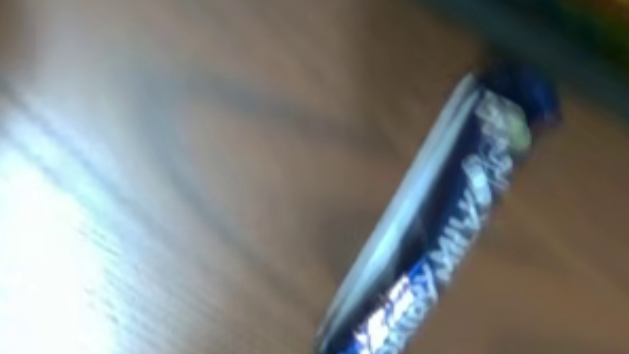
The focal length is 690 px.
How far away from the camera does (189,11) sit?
0.27 metres

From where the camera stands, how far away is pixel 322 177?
28.3cm

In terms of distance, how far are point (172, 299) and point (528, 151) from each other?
0.16 metres

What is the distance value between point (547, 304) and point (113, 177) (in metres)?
0.19

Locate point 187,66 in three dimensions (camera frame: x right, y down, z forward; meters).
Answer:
(-0.050, -0.043, 0.269)

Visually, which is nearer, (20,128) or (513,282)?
(20,128)

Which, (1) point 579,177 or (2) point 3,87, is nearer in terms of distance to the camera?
(2) point 3,87

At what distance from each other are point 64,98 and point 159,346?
0.11 metres

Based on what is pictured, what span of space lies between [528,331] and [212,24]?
0.622 feet

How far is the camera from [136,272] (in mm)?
286

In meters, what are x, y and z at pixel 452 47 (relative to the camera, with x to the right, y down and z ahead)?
(0.055, -0.052, 0.276)

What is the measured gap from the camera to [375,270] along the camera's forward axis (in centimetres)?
28.1

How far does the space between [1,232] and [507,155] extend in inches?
8.03

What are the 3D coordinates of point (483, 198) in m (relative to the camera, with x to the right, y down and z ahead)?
(0.065, 0.008, 0.265)

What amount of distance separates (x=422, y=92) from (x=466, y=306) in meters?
0.10

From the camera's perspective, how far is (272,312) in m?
0.29

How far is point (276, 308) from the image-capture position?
0.965 feet

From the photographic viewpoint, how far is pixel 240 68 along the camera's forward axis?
0.890 ft

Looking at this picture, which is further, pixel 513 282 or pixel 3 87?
pixel 513 282

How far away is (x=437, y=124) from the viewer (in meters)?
0.28

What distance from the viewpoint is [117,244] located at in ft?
0.93
